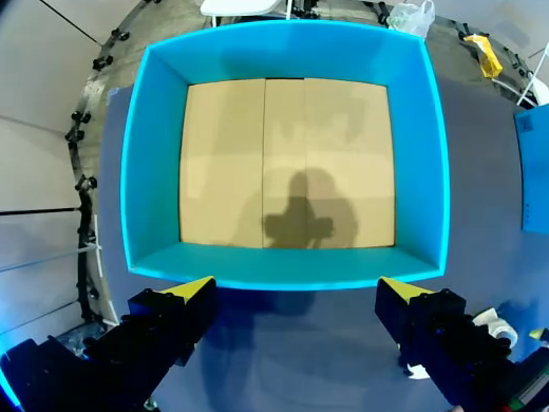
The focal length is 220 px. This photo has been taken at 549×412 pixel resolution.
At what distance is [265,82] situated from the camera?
33.5 centimetres

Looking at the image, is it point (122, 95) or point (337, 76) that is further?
point (122, 95)

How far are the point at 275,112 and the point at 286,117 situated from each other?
0.069 ft

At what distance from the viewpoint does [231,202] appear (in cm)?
34.8

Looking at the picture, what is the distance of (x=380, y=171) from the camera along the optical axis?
32.3cm

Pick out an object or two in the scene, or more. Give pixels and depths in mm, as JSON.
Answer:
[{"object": "shoebox", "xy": [280, 268], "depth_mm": 250}]

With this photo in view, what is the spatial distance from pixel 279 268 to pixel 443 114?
0.403 meters

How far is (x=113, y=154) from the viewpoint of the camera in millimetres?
377

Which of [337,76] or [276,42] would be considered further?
[337,76]

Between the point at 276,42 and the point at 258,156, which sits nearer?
the point at 276,42

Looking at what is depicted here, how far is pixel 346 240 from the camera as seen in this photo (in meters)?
0.332

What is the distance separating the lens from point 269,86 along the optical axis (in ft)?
1.096

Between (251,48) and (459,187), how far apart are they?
1.397ft

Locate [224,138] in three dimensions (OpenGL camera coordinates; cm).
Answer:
(-8.3, 10.7, -34.5)

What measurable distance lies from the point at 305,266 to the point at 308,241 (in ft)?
0.281

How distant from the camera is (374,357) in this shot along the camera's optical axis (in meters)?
0.340

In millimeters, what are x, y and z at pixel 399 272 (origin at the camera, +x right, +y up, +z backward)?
(134, -74, -208)

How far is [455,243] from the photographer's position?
0.316 m
